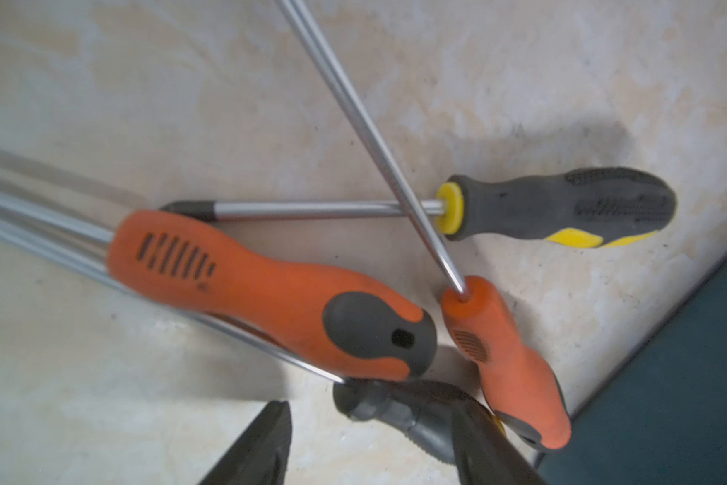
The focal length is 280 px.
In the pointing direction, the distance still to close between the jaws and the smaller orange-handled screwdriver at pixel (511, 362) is 0.8 cm.
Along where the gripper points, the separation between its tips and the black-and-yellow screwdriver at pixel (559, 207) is 1.4 cm.
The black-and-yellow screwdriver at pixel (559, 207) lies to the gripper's right.
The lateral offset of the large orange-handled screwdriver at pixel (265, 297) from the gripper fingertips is 2.2 cm left.
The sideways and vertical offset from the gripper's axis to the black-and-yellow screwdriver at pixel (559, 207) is 5.7 cm right and 6.2 cm up.
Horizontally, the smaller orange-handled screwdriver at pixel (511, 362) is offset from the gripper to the right.
